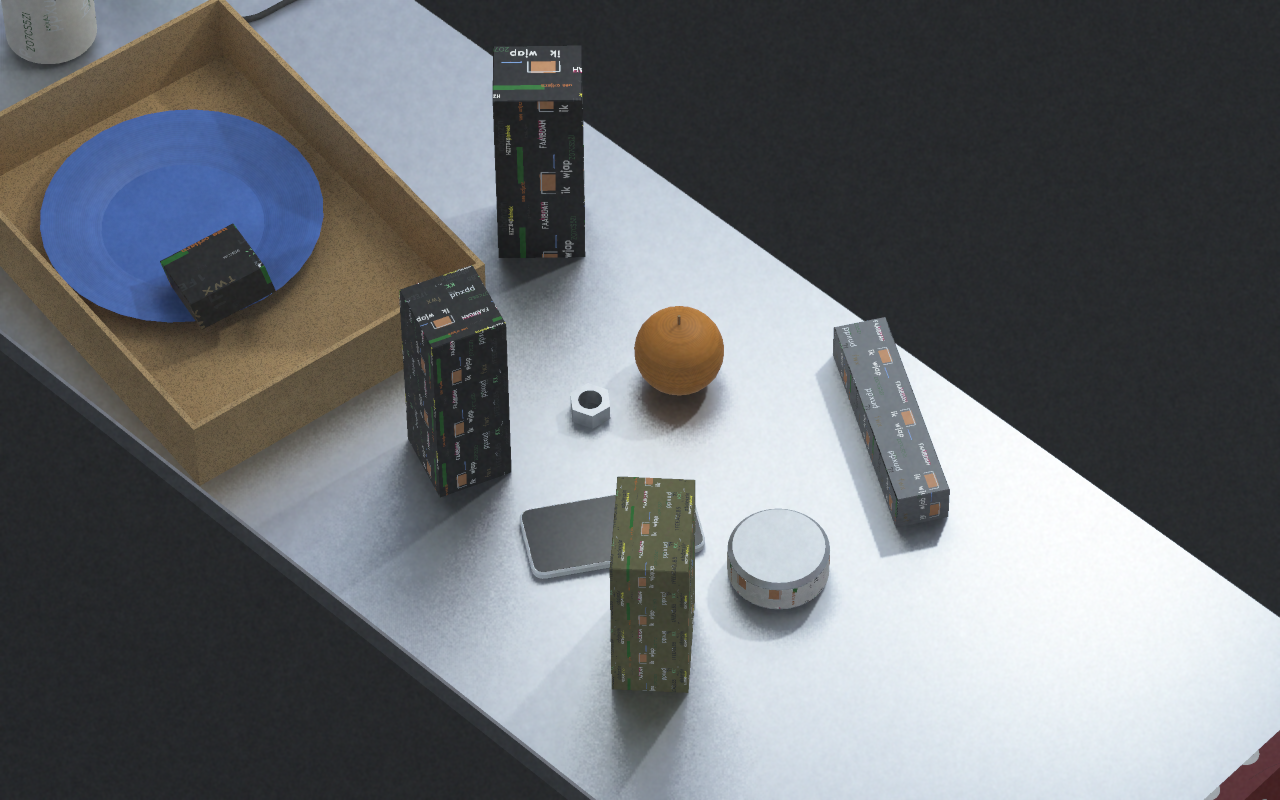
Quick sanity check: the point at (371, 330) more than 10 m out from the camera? no
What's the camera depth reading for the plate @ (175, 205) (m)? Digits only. 4.77
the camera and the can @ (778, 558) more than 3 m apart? yes
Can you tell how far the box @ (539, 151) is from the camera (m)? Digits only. 4.63
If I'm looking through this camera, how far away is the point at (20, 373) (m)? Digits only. 5.88
